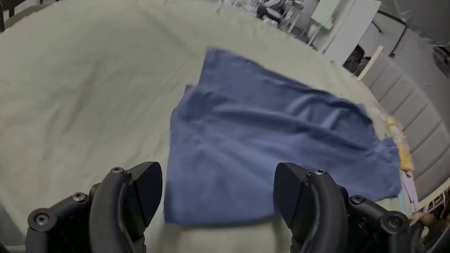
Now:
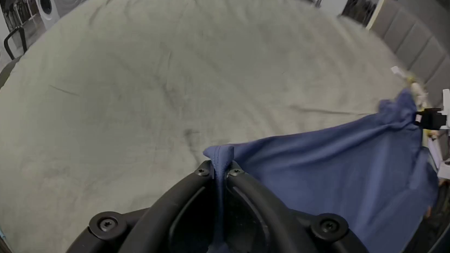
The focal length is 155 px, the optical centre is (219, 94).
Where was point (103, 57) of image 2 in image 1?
[147, 23]
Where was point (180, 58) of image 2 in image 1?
[203, 42]
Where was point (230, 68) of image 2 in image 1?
[235, 58]
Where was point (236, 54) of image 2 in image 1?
[241, 53]
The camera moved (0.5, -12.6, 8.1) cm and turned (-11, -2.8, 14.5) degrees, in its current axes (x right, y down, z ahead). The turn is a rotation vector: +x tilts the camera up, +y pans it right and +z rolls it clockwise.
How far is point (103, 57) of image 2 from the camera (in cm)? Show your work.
Same point in image 1: (147, 23)
Lens distortion: too large to triangulate
Estimated depth ≈ 23.8 cm
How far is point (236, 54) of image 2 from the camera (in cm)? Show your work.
Same point in image 1: (241, 53)
Lens distortion: small
Without the rotation = (241, 53) rotated by (11, 2.8, -14.5) degrees = (235, 13)
Disparity in y = 13 − 54 = -41 px
Pixels from centre = 13 − 94 = -81 px
Depth = (focal length × move down − pixels from centre × move ahead) ÷ disparity = (155 × (-12.6) − (-81) × 8.1) ÷ (-41) = (-1953 − (-656.1)) ÷ (-41) = -1296.9 ÷ (-41) = 31.6 cm
